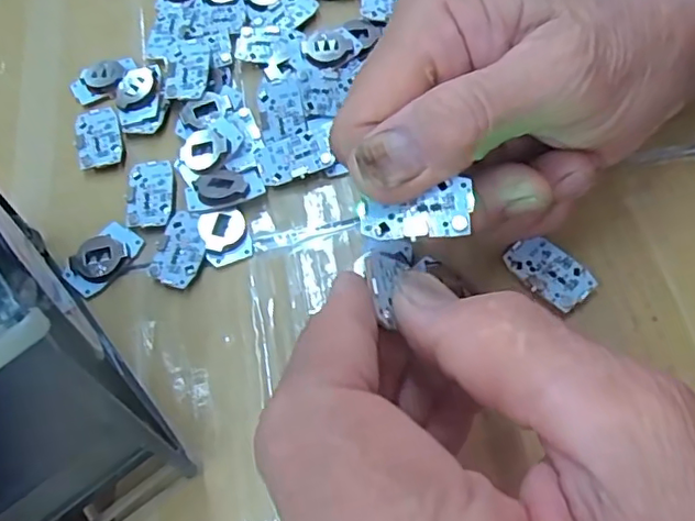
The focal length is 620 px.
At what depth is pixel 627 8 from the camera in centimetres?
16.9

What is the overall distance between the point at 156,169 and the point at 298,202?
5.9cm

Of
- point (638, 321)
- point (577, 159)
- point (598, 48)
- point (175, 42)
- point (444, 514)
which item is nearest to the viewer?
point (444, 514)

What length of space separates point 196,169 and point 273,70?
0.185 ft

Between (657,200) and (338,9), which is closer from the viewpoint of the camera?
(657,200)

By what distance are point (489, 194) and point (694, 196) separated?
0.337ft

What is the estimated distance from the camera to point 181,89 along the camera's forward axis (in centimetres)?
25.9

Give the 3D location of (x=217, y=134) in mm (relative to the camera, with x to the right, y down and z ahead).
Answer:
(-52, -50, 247)

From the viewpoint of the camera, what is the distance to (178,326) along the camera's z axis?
223mm

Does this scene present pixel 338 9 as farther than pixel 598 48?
Yes

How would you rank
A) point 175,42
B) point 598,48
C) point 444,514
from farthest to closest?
point 175,42
point 598,48
point 444,514

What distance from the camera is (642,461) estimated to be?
10.4 centimetres

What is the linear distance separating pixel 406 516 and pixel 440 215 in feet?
0.29

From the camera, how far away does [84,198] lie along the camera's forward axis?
0.823 feet

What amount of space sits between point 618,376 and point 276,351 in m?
0.13

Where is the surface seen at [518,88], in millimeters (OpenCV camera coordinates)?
(43, -43, 156)

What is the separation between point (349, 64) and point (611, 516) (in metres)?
0.21

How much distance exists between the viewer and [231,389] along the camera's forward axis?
0.684 ft

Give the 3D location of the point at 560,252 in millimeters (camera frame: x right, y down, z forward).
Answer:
(75, -3, 217)

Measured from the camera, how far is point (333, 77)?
25.2cm

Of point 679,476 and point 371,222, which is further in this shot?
point 371,222

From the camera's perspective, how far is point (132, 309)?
0.749ft

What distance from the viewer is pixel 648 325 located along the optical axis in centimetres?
20.8
